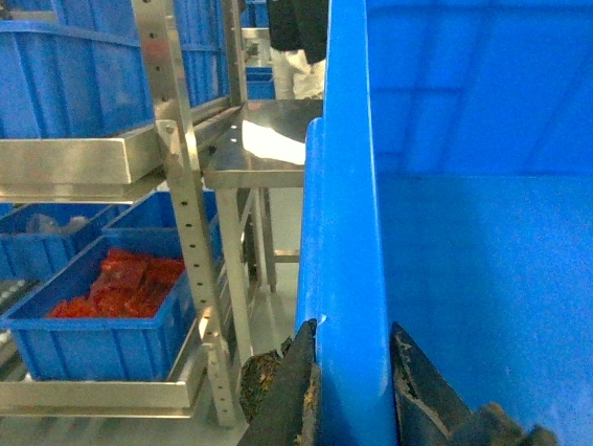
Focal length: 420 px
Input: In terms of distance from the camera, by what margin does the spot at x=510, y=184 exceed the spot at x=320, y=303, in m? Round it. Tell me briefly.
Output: Roughly 0.21 m.
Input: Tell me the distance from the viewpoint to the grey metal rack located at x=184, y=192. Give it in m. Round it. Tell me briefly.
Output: I'd say 0.82 m.
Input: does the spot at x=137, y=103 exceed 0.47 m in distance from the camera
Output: yep
